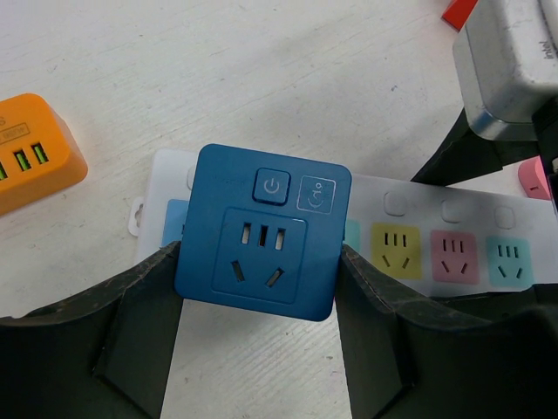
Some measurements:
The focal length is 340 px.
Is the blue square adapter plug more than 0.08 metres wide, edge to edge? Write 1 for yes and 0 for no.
0

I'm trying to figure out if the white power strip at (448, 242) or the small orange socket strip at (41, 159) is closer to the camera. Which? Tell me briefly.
Should be the small orange socket strip.

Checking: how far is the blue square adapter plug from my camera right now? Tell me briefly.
Roughly 0.130 metres.

